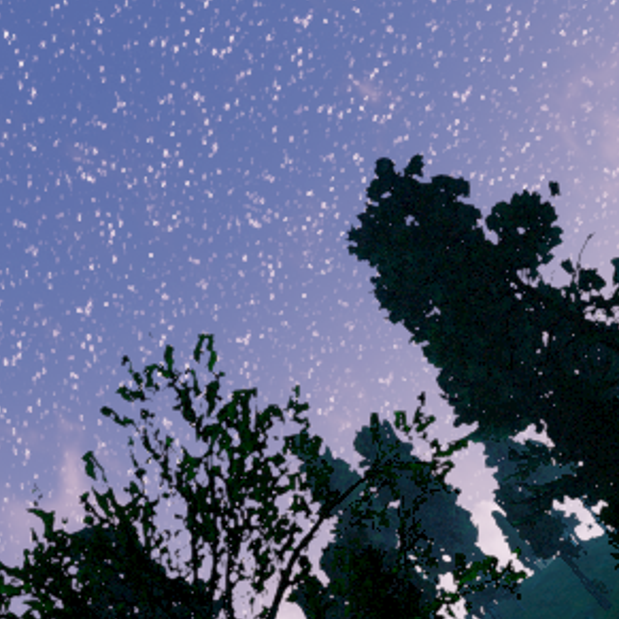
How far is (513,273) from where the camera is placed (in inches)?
2841

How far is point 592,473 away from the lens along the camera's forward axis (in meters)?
68.3

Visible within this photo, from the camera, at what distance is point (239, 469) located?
13.5 metres

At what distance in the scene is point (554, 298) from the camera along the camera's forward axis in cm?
6743

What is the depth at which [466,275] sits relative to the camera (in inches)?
2781

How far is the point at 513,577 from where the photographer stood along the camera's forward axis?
50.5ft

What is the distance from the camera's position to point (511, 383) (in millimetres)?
75958
